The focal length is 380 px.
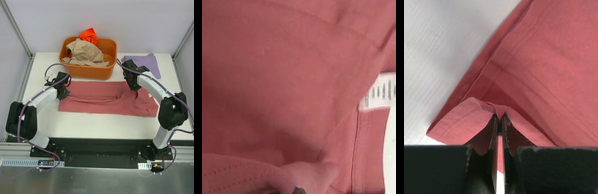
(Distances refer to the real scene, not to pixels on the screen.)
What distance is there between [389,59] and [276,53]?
87 millimetres

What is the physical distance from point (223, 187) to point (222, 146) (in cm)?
10.6

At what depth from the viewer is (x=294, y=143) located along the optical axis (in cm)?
26.8

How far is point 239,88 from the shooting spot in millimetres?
237

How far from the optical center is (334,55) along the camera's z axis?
0.836 feet

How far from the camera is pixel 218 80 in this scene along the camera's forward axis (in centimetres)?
23.1

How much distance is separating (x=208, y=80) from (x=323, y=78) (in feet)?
0.254

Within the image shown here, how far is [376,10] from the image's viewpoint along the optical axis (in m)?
0.253

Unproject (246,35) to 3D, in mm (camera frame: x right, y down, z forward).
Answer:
(-32, -35, 229)

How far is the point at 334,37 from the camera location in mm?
251

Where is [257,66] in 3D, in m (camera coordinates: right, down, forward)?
(-0.026, -0.018, 0.238)

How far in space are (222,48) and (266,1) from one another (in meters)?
0.037

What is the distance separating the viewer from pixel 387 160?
0.327 m

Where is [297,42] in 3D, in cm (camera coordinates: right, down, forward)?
(-0.1, -3.3, 24.3)

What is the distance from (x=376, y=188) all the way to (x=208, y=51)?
0.610 feet

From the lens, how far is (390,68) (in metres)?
0.280

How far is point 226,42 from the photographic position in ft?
0.737
